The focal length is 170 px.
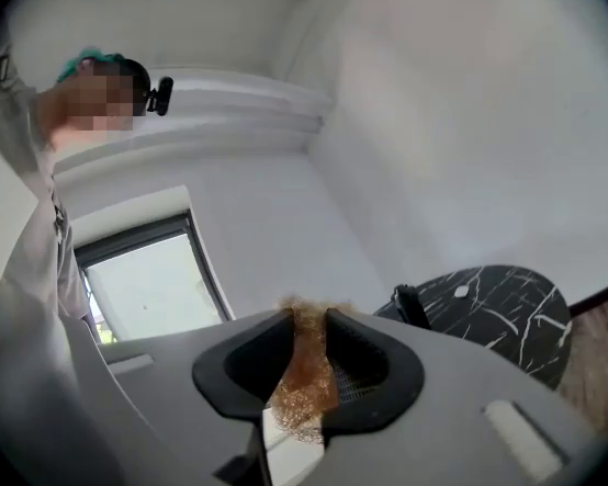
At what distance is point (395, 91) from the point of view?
664 mm

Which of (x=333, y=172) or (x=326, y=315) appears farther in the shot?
(x=333, y=172)

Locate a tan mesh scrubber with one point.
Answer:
(305, 374)

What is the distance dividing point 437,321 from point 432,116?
979 millimetres

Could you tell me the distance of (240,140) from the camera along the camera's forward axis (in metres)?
0.975

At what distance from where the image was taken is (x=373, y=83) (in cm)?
72.6

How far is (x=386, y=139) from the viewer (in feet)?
2.796

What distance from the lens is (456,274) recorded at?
24.49 inches

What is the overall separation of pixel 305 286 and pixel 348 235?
583mm

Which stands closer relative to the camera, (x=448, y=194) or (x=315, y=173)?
(x=448, y=194)

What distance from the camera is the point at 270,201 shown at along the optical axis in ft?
3.473

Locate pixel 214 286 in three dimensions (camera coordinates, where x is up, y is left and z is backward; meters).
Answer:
(-0.281, 0.559, -0.967)

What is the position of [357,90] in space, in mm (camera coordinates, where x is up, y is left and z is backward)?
(1019, -356, -824)

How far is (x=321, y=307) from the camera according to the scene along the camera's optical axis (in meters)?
0.114

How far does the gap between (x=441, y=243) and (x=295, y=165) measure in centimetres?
122.5

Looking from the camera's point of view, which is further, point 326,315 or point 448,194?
point 448,194

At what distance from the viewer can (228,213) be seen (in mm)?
888

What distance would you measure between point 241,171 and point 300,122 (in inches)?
22.61
